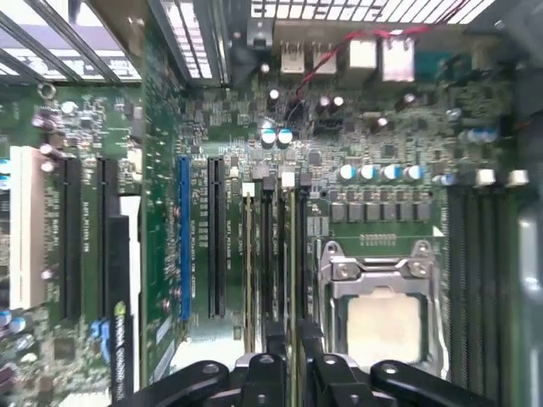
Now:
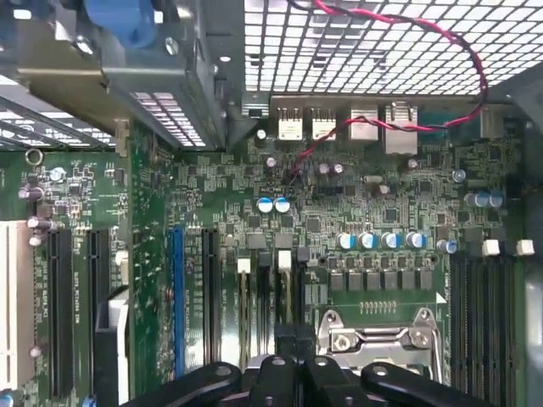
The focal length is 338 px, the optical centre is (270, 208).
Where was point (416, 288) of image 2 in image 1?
[414, 221]
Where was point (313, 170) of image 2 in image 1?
[314, 106]
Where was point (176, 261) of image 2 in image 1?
[182, 188]
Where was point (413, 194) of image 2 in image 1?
[410, 131]
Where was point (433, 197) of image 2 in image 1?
[429, 135]
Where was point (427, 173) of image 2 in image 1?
[423, 111]
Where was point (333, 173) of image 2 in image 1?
[334, 107]
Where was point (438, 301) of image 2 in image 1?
[435, 234]
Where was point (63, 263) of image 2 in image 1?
[73, 190]
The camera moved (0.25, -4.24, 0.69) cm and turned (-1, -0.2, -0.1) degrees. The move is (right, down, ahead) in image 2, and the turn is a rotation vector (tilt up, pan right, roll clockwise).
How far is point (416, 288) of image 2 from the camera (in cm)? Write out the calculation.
In image 1: (414, 221)
Lens distortion: small
With the camera's turn undone = (414, 221) rotated by (1, 0.2, 0.1) degrees = (415, 215)
Shift in y = 215 - 288 = -73 px
Pixels from centre = 215 - 208 = 7 px
Depth = (focal length * move down - pixels from centre * move ahead) / shift = (338 * (-4.24) - 7 * 0.69) / (-73) = (-1433.12 - 4.83) / (-73) = -1437.95 / (-73) = 19.7 cm
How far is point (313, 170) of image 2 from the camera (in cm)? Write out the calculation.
In image 1: (314, 106)
Lens distortion: small
With the camera's turn undone = (314, 106) rotated by (1, 0.2, 0.1) degrees = (316, 100)
Shift in y = 100 - 170 = -70 px
Pixels from centre = 100 - 208 = -108 px
Depth = (focal length * move down - pixels from centre * move ahead) / shift = (338 * (-4.24) - (-108) * 0.69) / (-70) = (-1433.12 - (-74.52)) / (-70) = -1358.6 / (-70) = 19.4 cm
